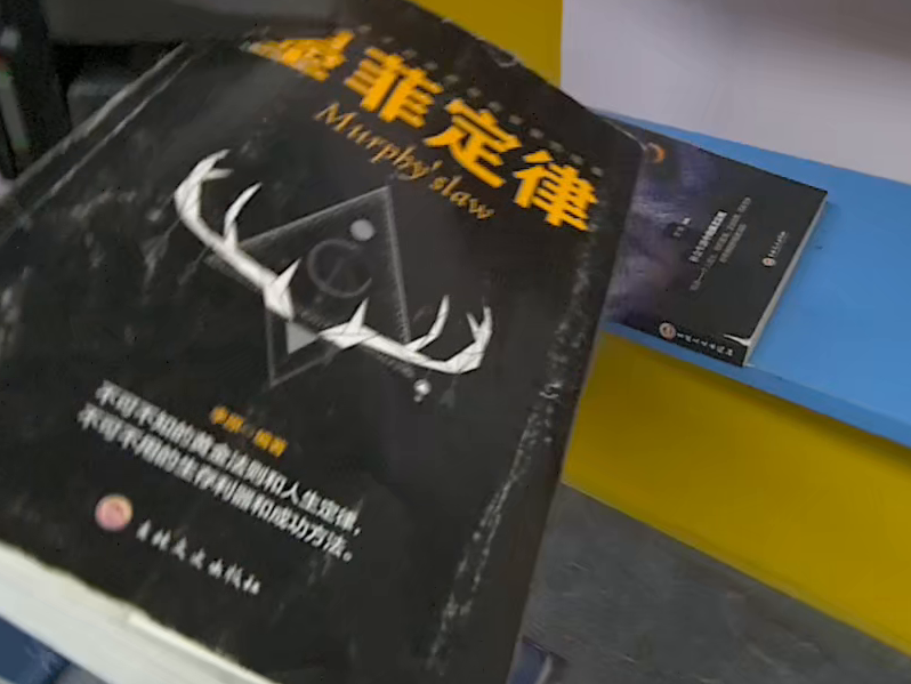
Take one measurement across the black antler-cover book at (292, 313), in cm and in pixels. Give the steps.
Actual size: about 20.3 cm
Edge pixels: (72, 659), (470, 35)
Size in the image = sqrt((470 - 72)^2 + (659 - 35)^2) = 740 px
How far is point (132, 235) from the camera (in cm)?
17.8
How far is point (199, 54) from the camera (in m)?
0.222
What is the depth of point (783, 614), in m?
0.427
